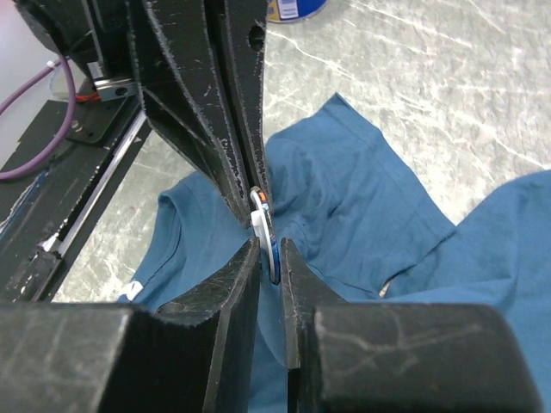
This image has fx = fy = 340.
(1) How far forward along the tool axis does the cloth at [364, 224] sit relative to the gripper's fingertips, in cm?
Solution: 9.1
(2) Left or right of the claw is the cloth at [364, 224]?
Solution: right
